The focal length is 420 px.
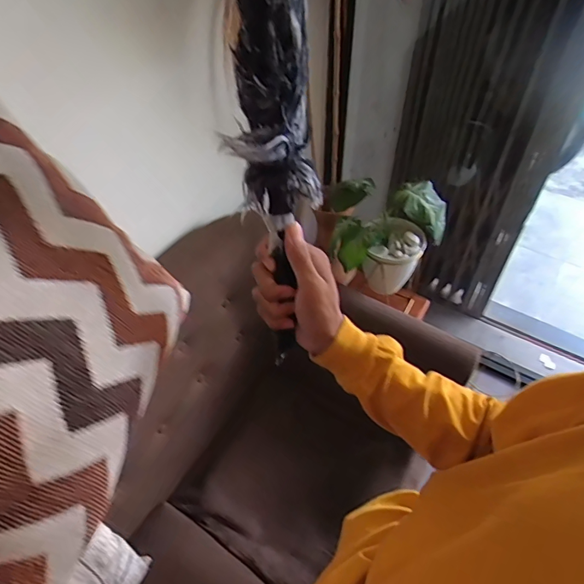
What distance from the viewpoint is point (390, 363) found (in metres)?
0.404

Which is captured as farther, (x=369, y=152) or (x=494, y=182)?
(x=369, y=152)

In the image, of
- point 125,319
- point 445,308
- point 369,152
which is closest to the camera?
point 125,319

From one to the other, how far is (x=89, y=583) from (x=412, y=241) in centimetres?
102.4

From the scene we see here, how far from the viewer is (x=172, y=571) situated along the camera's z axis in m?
0.939

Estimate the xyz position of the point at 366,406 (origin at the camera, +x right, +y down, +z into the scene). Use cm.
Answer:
(7.5, 11.5, 42.1)

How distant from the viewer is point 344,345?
39.9 cm

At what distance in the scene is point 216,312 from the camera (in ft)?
3.535

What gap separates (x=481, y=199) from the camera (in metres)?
1.429

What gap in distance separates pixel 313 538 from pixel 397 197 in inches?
33.69

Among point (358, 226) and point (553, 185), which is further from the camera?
point (553, 185)

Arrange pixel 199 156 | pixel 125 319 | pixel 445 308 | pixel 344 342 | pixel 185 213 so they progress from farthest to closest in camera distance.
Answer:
pixel 445 308 → pixel 185 213 → pixel 199 156 → pixel 344 342 → pixel 125 319

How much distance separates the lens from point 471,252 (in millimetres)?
1688

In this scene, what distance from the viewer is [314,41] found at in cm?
120.6

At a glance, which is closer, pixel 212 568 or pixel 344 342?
pixel 344 342

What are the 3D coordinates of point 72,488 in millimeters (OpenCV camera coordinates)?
(-151, 135, 288)

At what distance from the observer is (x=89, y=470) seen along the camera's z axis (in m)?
0.300

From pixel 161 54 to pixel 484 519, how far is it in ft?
3.147

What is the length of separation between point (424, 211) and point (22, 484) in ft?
3.023

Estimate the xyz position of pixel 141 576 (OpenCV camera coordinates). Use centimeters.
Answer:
(-32.4, 61.1, 90.1)

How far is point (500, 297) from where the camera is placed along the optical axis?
6.083 ft

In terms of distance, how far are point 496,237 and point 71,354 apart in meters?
1.511

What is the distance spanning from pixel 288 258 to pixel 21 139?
22.7 cm
